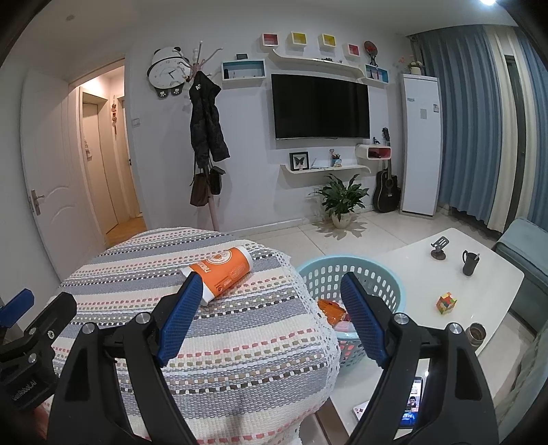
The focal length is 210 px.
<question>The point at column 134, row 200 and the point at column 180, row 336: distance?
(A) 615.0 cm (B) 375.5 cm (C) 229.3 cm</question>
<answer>B</answer>
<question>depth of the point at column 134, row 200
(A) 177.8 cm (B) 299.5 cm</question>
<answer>B</answer>
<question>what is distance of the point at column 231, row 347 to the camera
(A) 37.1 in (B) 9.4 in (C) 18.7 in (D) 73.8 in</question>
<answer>B</answer>
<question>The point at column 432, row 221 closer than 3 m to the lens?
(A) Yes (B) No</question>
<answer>A</answer>
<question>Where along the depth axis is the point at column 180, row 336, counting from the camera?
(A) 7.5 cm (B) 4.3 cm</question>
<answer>A</answer>
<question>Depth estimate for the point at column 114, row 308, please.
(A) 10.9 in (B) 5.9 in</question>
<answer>A</answer>
